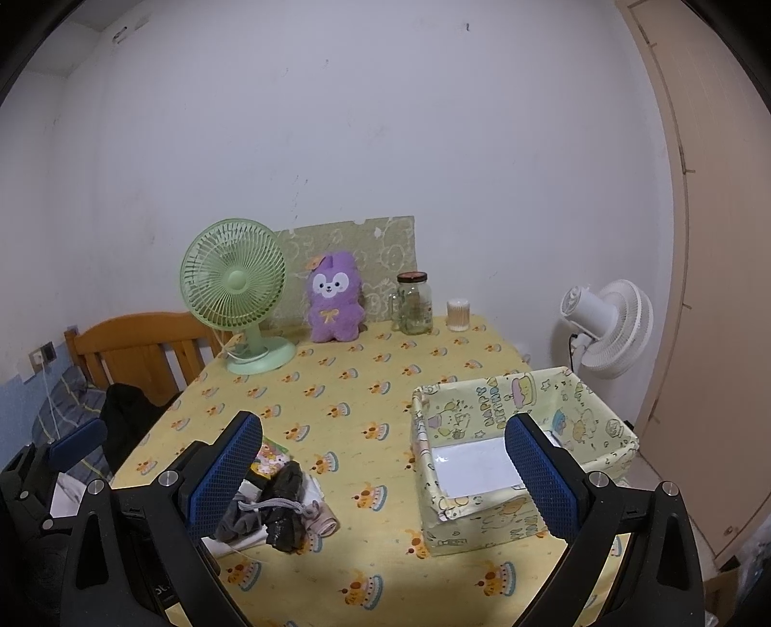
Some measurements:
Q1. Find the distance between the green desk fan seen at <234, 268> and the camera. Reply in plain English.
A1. Close to 481 mm.

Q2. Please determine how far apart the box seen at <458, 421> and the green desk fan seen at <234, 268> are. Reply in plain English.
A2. That's roughly 444 mm.

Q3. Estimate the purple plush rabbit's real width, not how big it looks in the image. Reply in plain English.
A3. Just about 122 mm.

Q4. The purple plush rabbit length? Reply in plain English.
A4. My estimate is 222 mm.

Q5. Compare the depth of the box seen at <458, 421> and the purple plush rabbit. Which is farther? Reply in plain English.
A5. The purple plush rabbit is the farther one.

